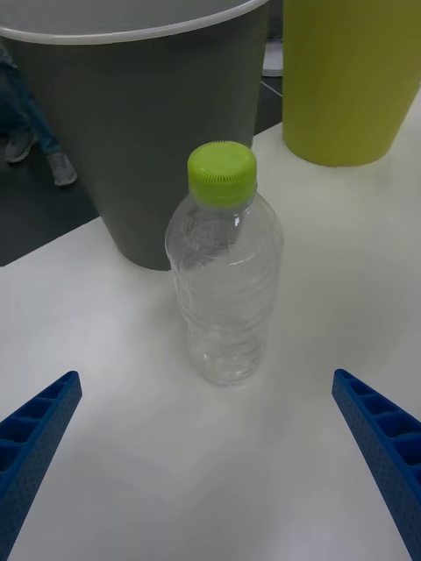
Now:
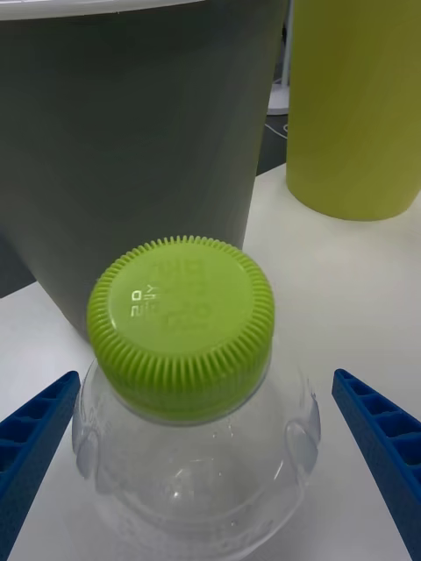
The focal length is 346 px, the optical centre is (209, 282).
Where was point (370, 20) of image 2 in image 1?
[340, 3]
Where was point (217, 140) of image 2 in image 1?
[228, 102]
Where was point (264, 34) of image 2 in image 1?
[256, 33]
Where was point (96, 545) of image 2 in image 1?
[156, 377]
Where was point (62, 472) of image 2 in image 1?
[127, 340]
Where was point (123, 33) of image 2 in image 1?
[179, 43]
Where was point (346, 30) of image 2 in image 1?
[322, 10]
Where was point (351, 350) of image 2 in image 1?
[329, 260]
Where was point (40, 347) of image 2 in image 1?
[99, 267]
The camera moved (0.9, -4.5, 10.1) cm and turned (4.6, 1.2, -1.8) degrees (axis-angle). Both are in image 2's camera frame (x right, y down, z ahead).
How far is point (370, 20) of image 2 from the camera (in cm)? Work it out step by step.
Same point in image 1: (340, 3)
Lens distortion: small
Without the rotation = (340, 3) rotated by (-4.6, -1.2, 1.8) degrees = (332, 52)
Disparity in x = 332 - 370 = -38 px
Pixels from centre = 332 - 209 = 123 px
Depth = (focal length × move right - pixels from centre × move ahead) / disparity = (346 × 0.9 - 123 × 10.1) / (-38) = (311.4 - 1242.3) / (-38) = -930.9 / (-38) = 24.5 cm
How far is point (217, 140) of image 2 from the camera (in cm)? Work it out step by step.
Same point in image 1: (228, 102)
Lens distortion: small
Without the rotation = (228, 102) rotated by (-4.6, -1.2, 1.8) degrees = (225, 137)
Disparity in x = 225 - 217 = 8 px, too small to triangulate
Depth by eye ≈ 15.5 cm
